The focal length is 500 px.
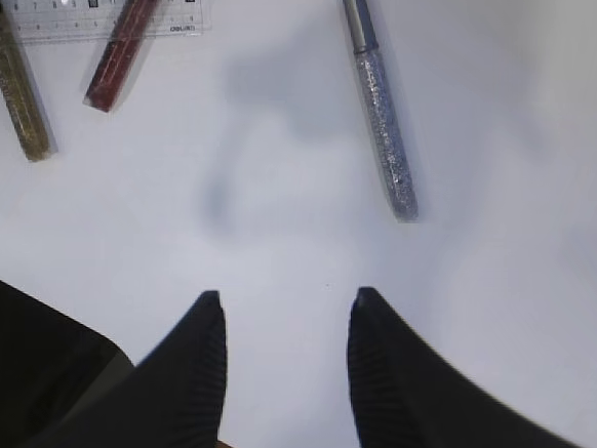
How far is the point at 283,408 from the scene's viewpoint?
320 mm

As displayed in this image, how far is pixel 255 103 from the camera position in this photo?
28.1 centimetres

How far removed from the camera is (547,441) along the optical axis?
2.56 inches

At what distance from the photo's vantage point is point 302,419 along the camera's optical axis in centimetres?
32.2

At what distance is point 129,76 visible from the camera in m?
0.278

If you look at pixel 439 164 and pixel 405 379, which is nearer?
pixel 405 379

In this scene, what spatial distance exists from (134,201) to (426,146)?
171 mm

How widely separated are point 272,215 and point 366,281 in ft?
0.225

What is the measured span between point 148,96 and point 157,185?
50mm

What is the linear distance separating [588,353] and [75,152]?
12.80 inches

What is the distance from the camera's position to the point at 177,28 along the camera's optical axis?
0.267m

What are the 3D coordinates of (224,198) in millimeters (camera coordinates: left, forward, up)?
(43, 292, 15)

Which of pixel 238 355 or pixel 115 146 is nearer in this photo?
pixel 115 146

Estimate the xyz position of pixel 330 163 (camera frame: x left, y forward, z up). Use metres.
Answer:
(-0.019, 0.288, 0.035)

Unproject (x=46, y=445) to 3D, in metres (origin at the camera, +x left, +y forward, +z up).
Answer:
(0.032, 0.065, -0.028)

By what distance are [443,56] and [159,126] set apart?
16.4cm

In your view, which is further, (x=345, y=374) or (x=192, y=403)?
(x=345, y=374)

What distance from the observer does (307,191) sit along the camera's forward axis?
292mm

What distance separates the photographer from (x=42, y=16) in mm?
260

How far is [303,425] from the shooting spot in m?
0.323
